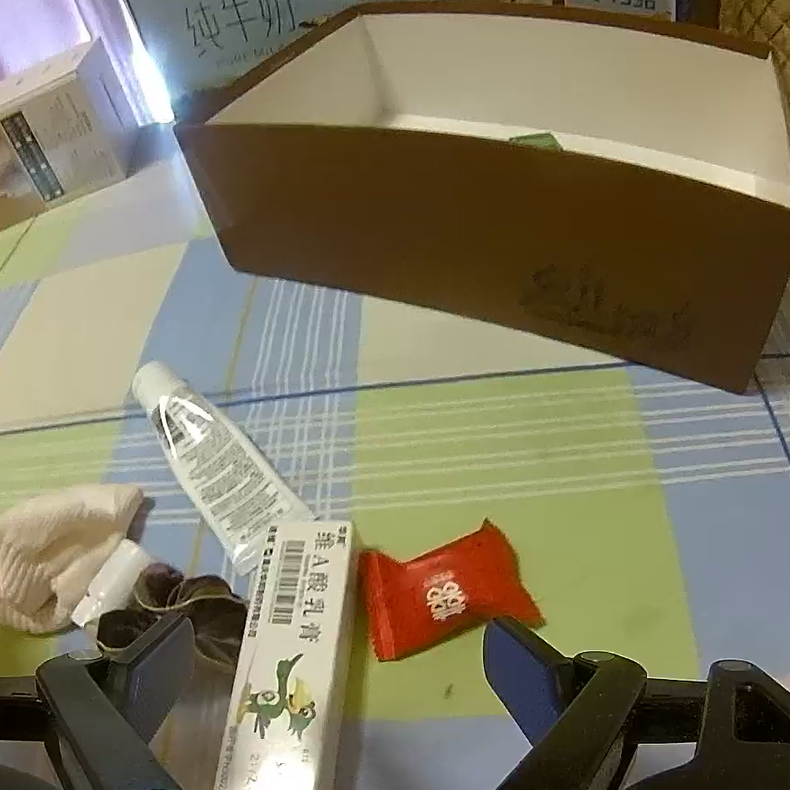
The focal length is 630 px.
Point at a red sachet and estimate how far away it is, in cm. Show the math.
Location: (417, 601)
Edges: (366, 607), (517, 571)
Size in the image = sqrt((517 - 366)^2 + (607 - 571)^2) = 155 px
Real size: about 6.3 cm
Depth = focal length * real size / size in the image = 630 * 6.3 / 155 = 25.6 cm
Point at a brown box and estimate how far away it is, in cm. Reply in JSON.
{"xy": [362, 161], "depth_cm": 28.7}
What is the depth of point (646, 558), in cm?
25.0
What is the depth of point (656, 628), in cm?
23.2
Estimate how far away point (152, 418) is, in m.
0.33
